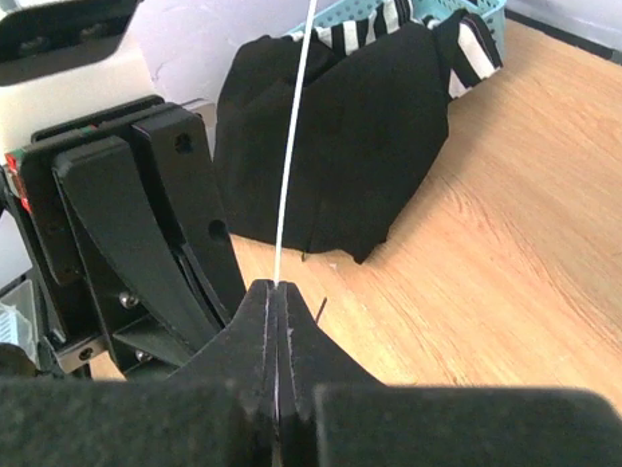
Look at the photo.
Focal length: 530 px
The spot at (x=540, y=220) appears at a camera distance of 0.516 metres.
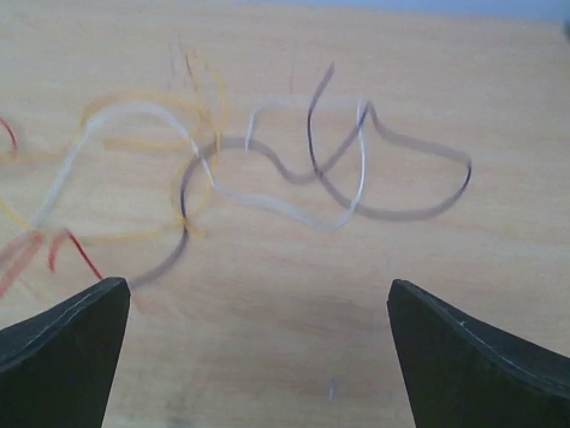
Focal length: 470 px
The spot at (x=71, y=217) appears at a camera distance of 0.294 metres.
